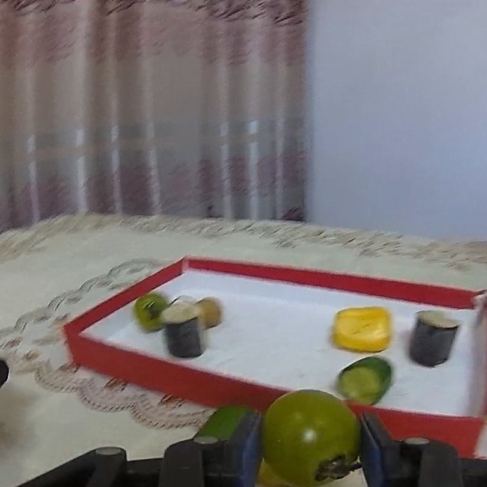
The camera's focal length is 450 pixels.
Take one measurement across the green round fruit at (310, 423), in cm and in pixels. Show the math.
True size: about 2.9 cm
Endpoints: (309, 390), (313, 485)
Size in pixels = sqrt((313 - 309)^2 + (485 - 390)^2) = 95 px
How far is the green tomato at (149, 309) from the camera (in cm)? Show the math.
True size: about 3.5 cm
Endpoints: (144, 331), (154, 292)
Size in pixels = sqrt((154 - 144)^2 + (331 - 292)^2) = 40 px
Distance = focal length * true size / size in pixels = 450 * 3.5 / 40 = 39.4 cm
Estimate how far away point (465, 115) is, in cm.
107.0
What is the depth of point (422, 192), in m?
1.229
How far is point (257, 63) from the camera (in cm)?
121.2
